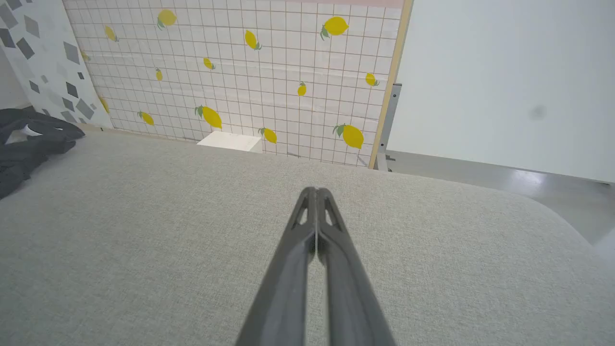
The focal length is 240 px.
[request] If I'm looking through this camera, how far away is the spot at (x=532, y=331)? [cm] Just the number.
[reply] 20.1
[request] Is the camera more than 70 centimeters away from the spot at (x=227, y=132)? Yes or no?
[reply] yes
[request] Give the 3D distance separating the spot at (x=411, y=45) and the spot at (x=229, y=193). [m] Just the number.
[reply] 0.875
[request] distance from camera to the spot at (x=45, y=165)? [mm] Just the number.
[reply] 386
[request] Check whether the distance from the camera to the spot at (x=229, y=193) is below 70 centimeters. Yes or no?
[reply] yes
